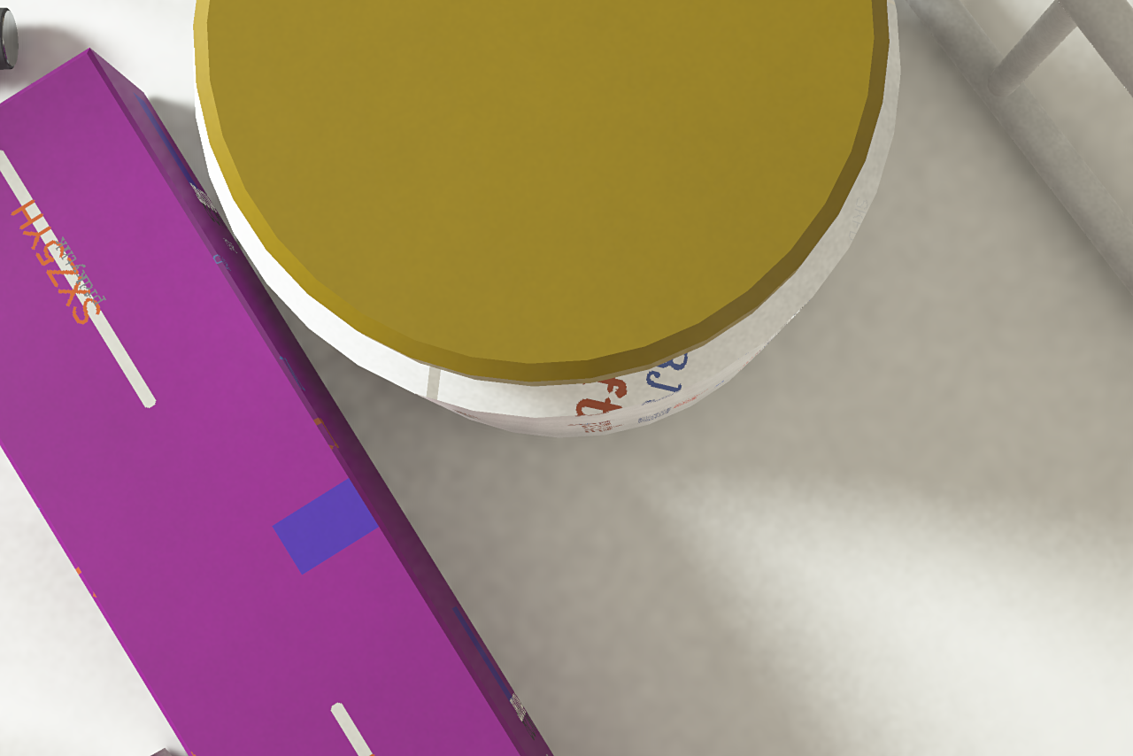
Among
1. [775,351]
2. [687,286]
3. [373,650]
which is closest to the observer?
[687,286]

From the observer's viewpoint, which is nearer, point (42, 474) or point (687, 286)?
point (687, 286)

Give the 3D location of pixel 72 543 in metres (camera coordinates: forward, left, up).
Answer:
(0.340, 0.076, -0.025)

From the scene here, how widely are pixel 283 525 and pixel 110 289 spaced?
0.04 metres

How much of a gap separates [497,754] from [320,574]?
1.51 inches

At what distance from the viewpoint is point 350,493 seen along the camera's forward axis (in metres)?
0.34

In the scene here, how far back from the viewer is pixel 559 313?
0.836 feet

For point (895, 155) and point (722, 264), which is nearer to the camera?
point (722, 264)

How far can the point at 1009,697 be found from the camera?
1.233ft

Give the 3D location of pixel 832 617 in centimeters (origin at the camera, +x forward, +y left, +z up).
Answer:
(37.7, -4.5, -4.1)

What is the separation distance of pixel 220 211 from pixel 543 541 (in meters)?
0.08

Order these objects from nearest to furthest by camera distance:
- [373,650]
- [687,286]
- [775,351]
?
[687,286] < [373,650] < [775,351]

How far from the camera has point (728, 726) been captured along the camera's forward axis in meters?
0.38

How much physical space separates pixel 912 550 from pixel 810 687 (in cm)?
2.9

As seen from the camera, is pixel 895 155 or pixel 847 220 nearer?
pixel 847 220

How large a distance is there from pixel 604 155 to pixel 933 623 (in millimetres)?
150

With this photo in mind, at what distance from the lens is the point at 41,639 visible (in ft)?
1.25

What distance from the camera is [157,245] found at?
343 millimetres

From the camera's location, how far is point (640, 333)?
25.5cm

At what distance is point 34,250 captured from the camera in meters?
0.34

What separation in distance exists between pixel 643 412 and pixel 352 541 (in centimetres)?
5.6

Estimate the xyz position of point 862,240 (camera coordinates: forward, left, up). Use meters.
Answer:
(0.380, -0.051, 0.023)

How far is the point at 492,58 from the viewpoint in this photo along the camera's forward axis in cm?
25.7
